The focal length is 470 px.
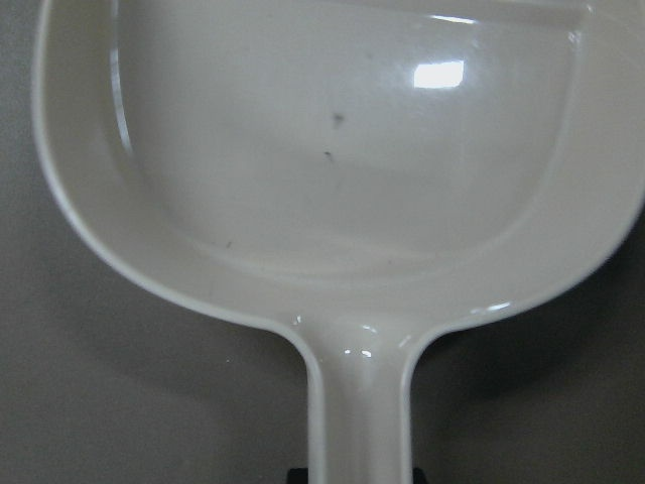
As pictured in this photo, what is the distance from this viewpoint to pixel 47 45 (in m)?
0.18

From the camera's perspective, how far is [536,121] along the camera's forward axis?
209mm

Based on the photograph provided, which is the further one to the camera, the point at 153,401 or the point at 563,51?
the point at 563,51

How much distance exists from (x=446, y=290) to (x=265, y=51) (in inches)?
5.04

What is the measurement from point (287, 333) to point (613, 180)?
13.9 centimetres

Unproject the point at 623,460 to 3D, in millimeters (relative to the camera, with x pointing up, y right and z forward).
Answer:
(-94, 131, 203)

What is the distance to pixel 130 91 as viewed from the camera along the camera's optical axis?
0.666 feet

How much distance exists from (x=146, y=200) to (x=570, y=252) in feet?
0.55

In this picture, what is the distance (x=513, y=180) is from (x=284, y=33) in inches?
4.70

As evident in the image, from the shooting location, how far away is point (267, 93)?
20.5 cm

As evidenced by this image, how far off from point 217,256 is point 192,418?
0.07 metres

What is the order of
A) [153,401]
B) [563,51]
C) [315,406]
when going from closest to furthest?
1. [315,406]
2. [153,401]
3. [563,51]

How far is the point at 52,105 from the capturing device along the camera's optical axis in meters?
0.18

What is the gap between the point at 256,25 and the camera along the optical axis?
0.20m

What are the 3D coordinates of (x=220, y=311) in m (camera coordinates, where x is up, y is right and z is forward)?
(-0.022, -0.034, 0.154)

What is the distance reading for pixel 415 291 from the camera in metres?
0.18

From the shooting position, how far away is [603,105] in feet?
0.65

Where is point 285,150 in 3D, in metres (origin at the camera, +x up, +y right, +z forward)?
(0.041, -0.016, 0.203)

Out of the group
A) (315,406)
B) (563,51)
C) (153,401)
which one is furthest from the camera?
(563,51)

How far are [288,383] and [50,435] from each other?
0.310 feet

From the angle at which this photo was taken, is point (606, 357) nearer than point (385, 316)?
No

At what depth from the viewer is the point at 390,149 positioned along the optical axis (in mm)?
205

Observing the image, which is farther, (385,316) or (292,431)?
(292,431)
